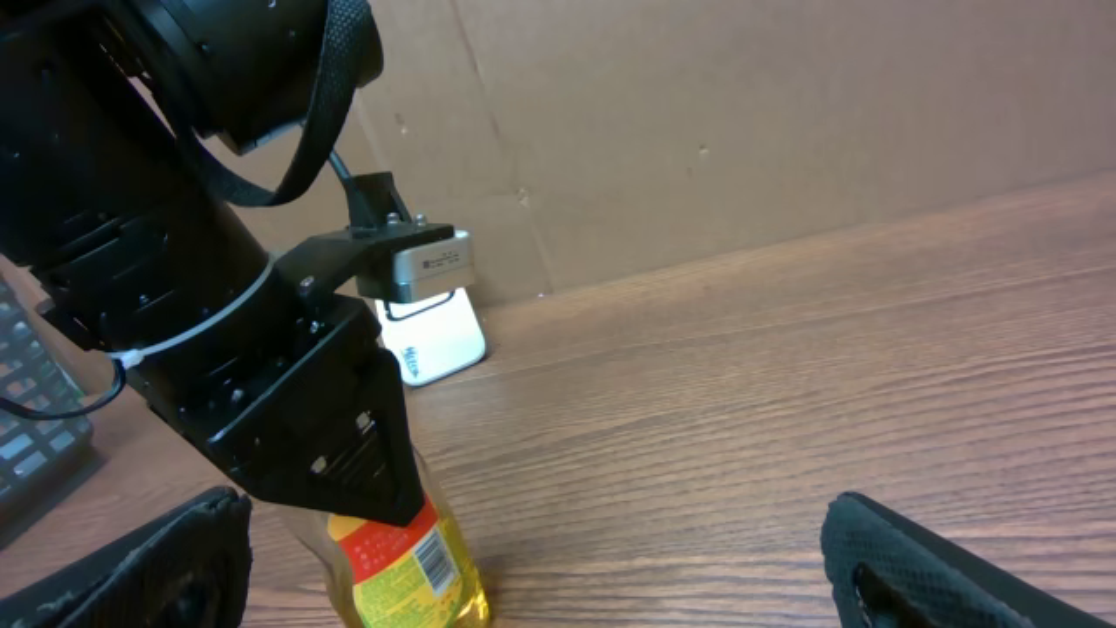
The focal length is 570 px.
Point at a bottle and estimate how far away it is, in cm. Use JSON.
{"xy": [401, 569], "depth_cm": 24.3}
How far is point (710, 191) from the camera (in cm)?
57.5
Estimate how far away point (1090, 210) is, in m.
0.460
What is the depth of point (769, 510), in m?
0.303
